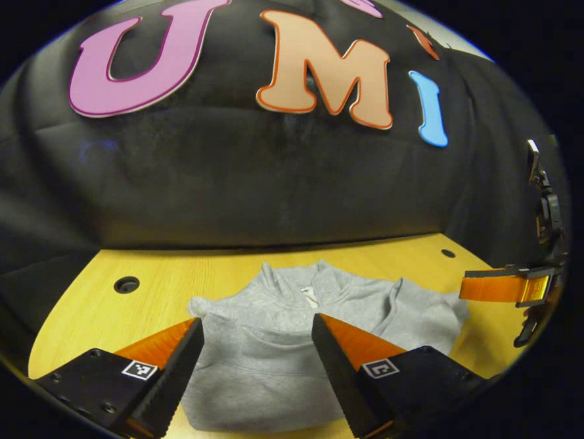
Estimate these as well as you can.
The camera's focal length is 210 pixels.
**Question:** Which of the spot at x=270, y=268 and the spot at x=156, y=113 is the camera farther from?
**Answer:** The spot at x=270, y=268

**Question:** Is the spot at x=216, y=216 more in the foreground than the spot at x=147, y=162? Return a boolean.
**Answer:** False

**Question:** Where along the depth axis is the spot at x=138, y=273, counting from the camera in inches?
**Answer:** 11.9 inches

